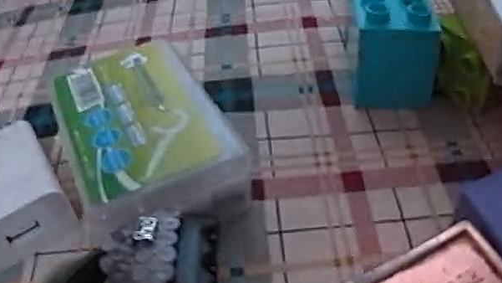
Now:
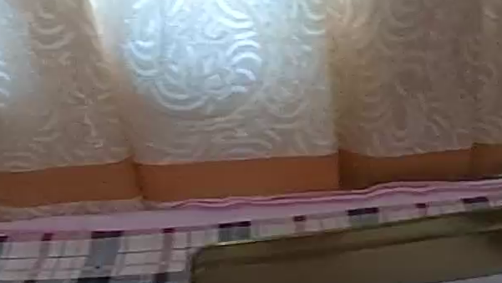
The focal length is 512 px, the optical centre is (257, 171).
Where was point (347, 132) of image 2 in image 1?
out of view
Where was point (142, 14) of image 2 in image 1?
out of view
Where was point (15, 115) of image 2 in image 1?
out of view
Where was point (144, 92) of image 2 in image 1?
out of view
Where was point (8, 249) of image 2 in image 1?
out of view
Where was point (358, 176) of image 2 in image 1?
out of view
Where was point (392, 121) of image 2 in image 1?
out of view
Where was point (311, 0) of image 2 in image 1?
out of view
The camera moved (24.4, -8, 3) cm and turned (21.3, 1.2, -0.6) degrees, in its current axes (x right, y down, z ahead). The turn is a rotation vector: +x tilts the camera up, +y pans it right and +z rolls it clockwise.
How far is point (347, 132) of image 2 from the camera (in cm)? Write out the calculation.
In image 1: out of view, so can't triangulate
Estimated depth ≈ 35.9 cm
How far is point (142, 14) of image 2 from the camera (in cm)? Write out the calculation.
In image 1: out of view, so can't triangulate
Estimated depth ≈ 30.0 cm
